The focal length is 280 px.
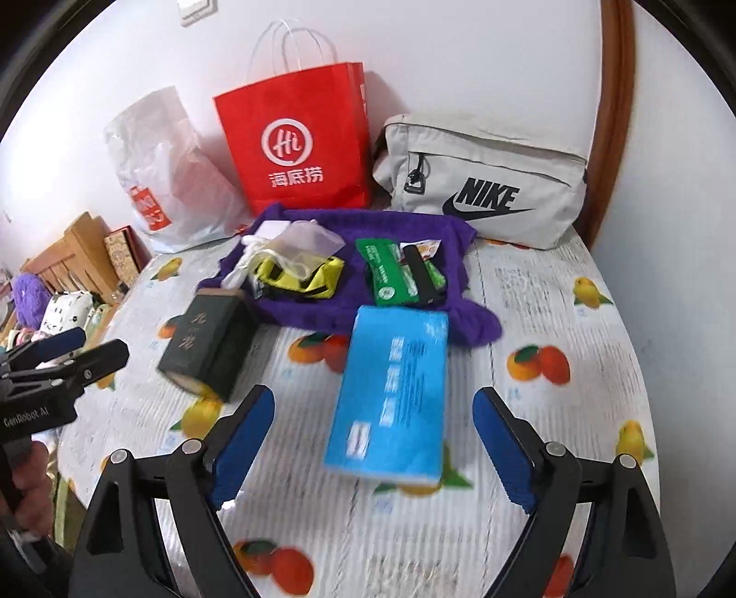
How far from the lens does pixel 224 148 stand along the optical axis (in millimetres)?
473

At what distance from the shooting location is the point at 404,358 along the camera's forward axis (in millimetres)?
233

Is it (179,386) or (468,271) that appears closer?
(179,386)

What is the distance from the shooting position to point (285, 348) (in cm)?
32.1

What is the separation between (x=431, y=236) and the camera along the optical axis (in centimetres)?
40.8

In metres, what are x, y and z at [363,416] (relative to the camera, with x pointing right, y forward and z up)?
(-0.008, 0.205, -0.079)

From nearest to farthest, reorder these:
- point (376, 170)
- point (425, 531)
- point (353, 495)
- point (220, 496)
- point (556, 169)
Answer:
point (220, 496)
point (425, 531)
point (353, 495)
point (556, 169)
point (376, 170)

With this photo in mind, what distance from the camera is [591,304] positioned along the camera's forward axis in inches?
12.74

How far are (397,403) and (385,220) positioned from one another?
0.307 m

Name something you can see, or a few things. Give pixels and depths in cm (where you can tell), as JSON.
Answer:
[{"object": "green packet", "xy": [391, 274], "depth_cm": 33.2}, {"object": "clear drawstring bag", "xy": [308, 242]}, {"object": "purple towel", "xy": [307, 313], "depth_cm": 31.0}, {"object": "grey Nike bag", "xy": [483, 184], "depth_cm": 35.9}, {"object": "red paper bag", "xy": [299, 138], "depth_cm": 37.2}, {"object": "blue tissue pack", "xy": [391, 391], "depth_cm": 21.5}]

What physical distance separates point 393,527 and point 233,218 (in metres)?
0.546

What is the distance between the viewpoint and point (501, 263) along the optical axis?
38.4cm

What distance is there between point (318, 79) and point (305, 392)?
418mm

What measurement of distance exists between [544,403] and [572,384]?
0.153 ft

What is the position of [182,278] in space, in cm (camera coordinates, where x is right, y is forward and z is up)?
(-34.7, 42.7, 6.1)

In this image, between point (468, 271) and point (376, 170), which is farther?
point (376, 170)

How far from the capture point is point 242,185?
0.446 metres

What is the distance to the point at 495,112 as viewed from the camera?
0.400 m
